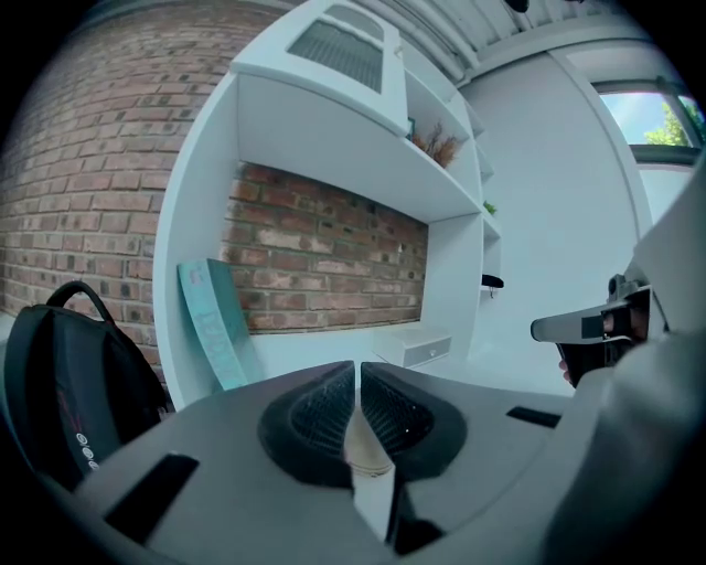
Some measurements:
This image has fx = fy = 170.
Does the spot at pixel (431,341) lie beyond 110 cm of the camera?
no
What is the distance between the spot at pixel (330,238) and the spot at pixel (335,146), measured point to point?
27.7 cm
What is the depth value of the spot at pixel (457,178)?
50.7 cm
